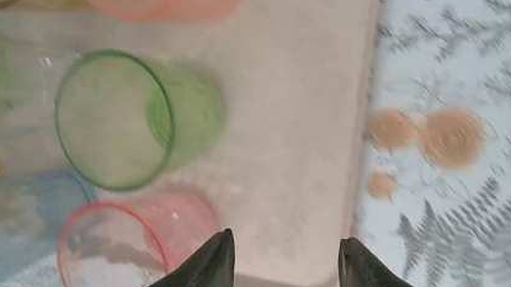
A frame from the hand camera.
After a horizontal flip (left swapped with right), which half of the image would the green translucent plastic tumbler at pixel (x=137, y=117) be in, left or right?
=> right
If you stood in front of the camera facing into its lens, which hand would be on the side of the green translucent plastic tumbler: left or right?
=> right
